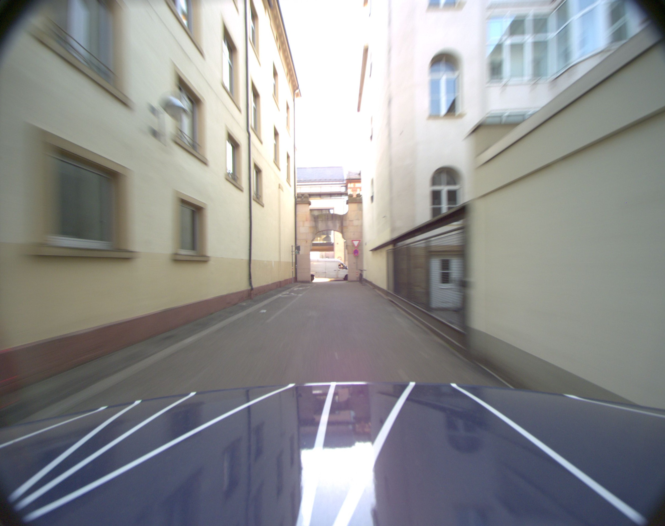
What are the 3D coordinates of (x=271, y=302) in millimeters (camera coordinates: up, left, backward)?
(-1690, 2856, -10696)

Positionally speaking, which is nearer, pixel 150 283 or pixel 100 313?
pixel 100 313

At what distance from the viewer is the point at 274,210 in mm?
14464

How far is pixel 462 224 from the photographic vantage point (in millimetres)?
3662

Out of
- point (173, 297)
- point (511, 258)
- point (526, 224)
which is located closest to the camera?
point (526, 224)

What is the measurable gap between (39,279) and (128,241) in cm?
153

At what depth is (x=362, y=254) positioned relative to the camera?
20.5 meters

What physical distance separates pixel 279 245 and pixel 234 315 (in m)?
8.03

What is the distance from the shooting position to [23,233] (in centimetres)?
310

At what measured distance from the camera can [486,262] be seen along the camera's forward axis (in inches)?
125

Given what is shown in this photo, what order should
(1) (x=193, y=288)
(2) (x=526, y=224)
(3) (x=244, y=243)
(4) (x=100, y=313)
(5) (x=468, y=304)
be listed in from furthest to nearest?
(3) (x=244, y=243) > (1) (x=193, y=288) > (4) (x=100, y=313) > (5) (x=468, y=304) > (2) (x=526, y=224)

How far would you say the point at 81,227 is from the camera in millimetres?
4483

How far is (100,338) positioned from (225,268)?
453cm

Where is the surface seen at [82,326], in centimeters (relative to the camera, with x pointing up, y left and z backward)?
(-98, 406, -378)

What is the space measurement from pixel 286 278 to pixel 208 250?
33.3ft

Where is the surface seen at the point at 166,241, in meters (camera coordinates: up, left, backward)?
(0.58, 4.01, -5.58)

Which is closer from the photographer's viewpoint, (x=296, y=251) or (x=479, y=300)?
(x=479, y=300)

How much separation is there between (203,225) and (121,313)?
3.36 metres

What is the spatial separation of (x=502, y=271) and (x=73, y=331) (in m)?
6.19

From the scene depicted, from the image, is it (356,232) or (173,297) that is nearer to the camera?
(173,297)

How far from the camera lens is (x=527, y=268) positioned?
2463mm

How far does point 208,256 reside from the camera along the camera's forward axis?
7319 mm

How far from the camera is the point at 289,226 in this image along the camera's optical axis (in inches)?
719
